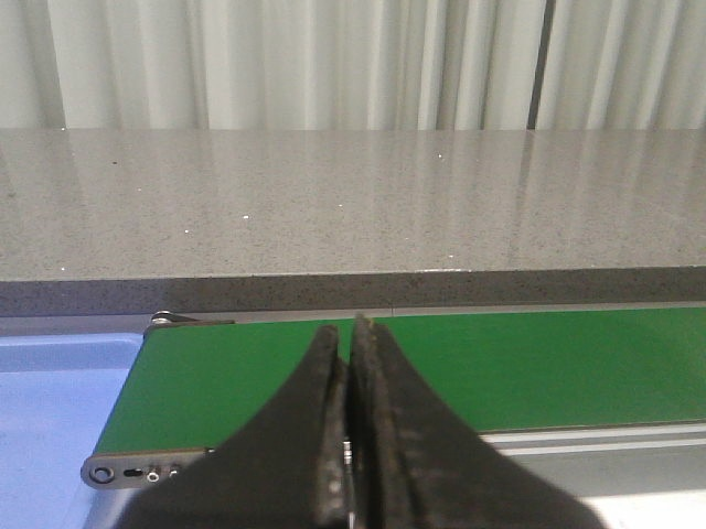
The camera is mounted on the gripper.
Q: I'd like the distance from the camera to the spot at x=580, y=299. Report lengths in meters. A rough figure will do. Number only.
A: 0.58
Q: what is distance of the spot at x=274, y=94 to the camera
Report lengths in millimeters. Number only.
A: 1127
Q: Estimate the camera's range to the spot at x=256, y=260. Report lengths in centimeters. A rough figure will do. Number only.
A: 56
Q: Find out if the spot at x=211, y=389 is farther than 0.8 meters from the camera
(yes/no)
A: No.
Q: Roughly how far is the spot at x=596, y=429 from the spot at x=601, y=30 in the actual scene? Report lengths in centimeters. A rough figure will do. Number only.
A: 98
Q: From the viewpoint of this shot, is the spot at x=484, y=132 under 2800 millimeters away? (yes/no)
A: Yes.
